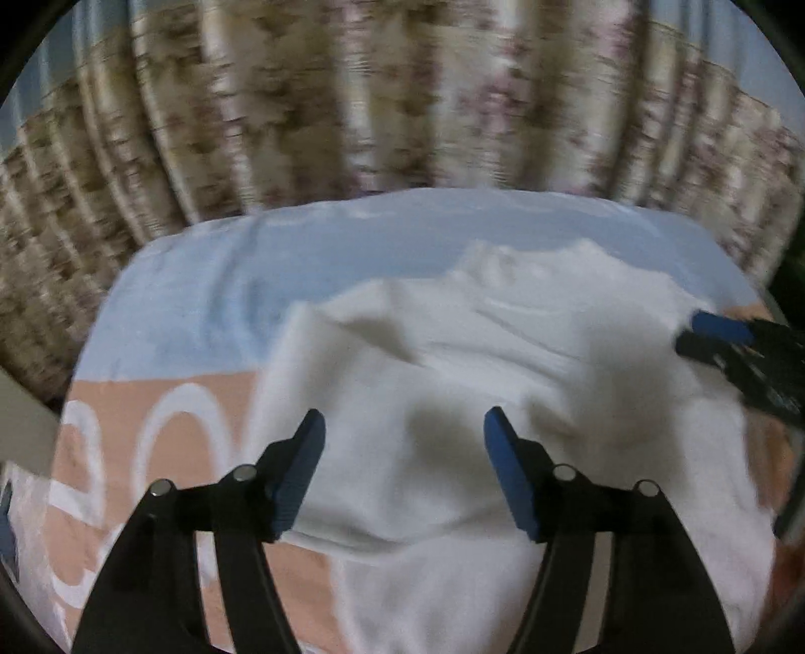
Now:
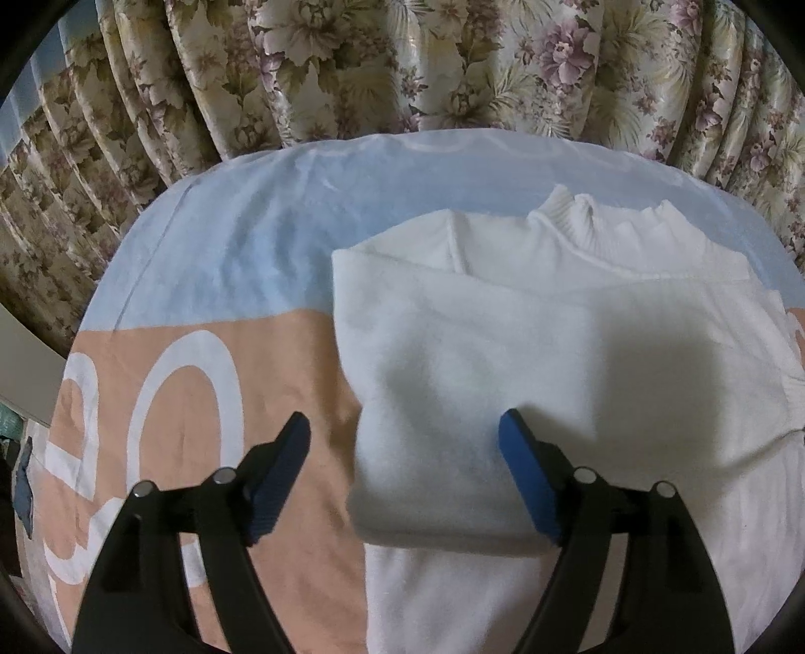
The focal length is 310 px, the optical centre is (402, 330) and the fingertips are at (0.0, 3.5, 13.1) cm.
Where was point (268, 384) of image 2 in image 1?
[250, 424]
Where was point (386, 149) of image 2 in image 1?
[333, 217]
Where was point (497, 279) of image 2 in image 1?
[424, 332]
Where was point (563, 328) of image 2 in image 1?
[487, 364]
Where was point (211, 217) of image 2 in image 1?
[187, 283]
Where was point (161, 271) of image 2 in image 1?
[148, 330]
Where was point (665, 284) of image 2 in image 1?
[580, 315]
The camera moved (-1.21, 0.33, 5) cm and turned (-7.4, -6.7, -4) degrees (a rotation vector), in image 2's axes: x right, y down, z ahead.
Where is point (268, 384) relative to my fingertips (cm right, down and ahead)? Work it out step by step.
In image 1: (250, 424)
Lens distortion: too large to triangulate
Estimated depth ≈ 14.9 cm
Right of the camera ≈ -7.0 cm
Down from the camera ≈ 2.8 cm
From the fingertips = (right, down, depth) − fingertips = (-7.0, 2.8, 14.9) − (0.0, 3.5, 13.1) = (-7.0, -0.7, 1.8) cm
Is that point where the fingertips would close? no
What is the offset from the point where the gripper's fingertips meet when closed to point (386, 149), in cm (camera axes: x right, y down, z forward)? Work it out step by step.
In image 1: (333, 217)
Lens distortion: too large to triangulate
Estimated depth ≈ 26.4 cm
Right of the camera ≈ -1.6 cm
Down from the camera ≈ -17.7 cm
From the fingertips = (right, down, depth) − fingertips = (-1.6, -17.7, 26.4) − (0.0, 3.5, 13.1) = (-1.6, -21.2, 13.3) cm
Is that point where the fingertips would close? no
